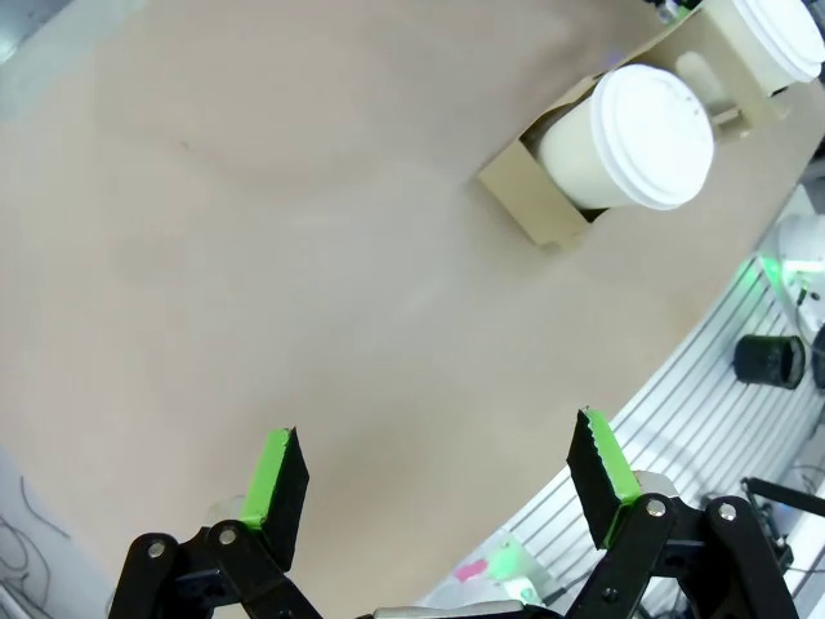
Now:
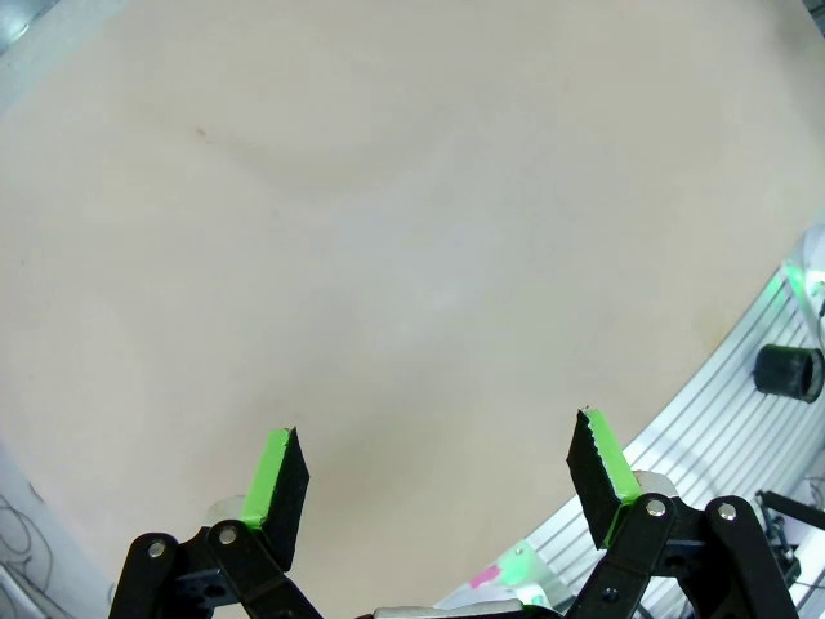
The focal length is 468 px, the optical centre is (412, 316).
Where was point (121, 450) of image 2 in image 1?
[116, 455]
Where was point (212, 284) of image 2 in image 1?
[198, 292]
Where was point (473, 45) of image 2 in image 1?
[440, 57]
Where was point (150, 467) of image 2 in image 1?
[143, 470]
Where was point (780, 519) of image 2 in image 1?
[768, 506]
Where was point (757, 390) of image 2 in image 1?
[738, 380]
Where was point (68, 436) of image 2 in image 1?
[65, 443]
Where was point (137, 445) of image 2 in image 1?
[131, 449]
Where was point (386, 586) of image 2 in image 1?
[375, 579]
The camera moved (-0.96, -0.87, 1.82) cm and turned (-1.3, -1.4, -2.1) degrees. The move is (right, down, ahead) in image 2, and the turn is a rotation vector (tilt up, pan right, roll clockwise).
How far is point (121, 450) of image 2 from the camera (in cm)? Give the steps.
Match in image 1: (116, 455)
Lens distortion: too large to triangulate
Depth by eye ≈ 32.3 cm
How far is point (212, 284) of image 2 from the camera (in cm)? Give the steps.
Match in image 1: (198, 292)
Lens distortion: too large to triangulate
Depth by eye ≈ 33.4 cm
